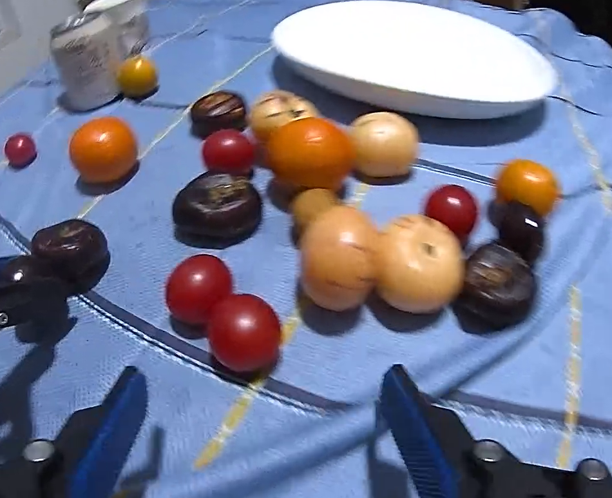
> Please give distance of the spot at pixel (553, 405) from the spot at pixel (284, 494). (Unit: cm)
11.7 cm or so.
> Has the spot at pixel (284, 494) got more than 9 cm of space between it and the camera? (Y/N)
Y
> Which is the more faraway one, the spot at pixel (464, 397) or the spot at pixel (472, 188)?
Probably the spot at pixel (472, 188).
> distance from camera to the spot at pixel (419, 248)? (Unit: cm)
15.8 cm from the camera.
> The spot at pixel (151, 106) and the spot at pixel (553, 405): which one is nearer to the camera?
Going with the spot at pixel (553, 405).
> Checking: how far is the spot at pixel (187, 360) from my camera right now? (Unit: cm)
Close to 15.9 cm.
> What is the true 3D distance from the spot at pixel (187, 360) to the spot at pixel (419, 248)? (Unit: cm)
Roughly 10.8 cm in a straight line.
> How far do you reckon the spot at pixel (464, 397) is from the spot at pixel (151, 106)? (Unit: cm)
My estimate is 31.9 cm.
